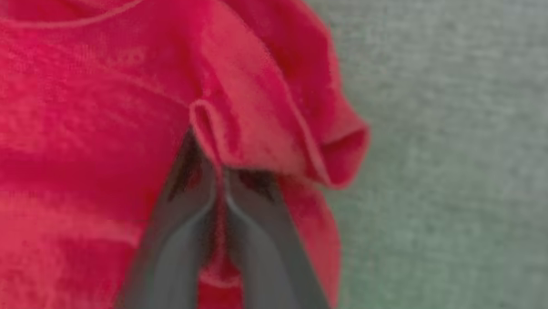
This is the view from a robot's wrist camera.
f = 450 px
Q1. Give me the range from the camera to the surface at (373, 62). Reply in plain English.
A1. Approximately 8.2 centimetres.

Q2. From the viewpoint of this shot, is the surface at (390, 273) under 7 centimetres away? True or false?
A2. False

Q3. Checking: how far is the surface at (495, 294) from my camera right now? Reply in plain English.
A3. Roughly 9.8 centimetres from the viewpoint.

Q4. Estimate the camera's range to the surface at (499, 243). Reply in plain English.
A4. Approximately 9.4 centimetres.

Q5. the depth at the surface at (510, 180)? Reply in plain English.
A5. 9.1 centimetres.

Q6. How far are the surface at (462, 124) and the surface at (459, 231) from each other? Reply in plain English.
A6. 2.1 centimetres or so.

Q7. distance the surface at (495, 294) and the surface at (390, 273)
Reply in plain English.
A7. Roughly 2.2 centimetres.

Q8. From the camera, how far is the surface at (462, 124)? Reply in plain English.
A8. Around 8.6 centimetres.

